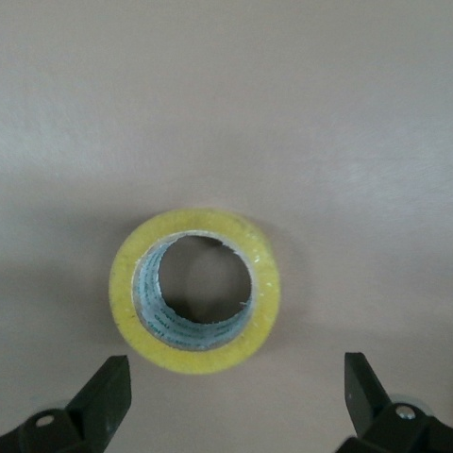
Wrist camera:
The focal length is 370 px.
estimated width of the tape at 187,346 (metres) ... 0.11
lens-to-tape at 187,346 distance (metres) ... 0.24
